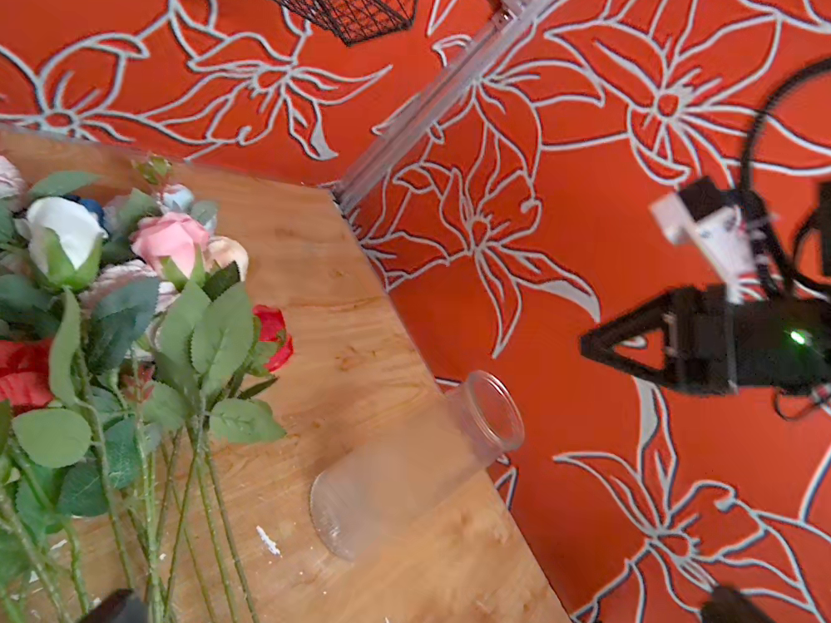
Operator: Should the camera pan right to bring the red rose at <0, 372> to the centre of the shot?
Robot: no
Operator: If the gripper slid straight sideways into the red rose at <0, 372>, which side of the red rose at <0, 372>, as the camera sees it, would not take the hit, left or right?
Robot: left
Operator: Suppose I mirror this picture across its vertical axis. Would the pink bloom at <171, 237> then appear on the left or right?
Robot: right
Operator: In a left-to-right scan of the image, is the pink bloom met after or before the midpoint?
Robot: before
